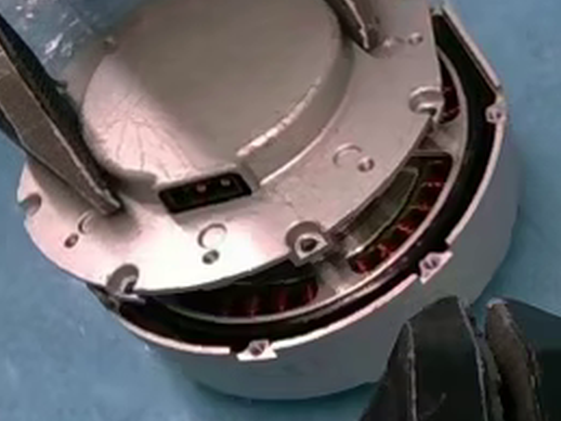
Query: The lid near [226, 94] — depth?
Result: 6.5 in
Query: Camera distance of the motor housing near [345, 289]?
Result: 6.1 in
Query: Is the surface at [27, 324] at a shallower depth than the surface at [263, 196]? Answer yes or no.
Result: No
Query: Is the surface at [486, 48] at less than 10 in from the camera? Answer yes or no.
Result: Yes
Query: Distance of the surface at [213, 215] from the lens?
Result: 6.2 in
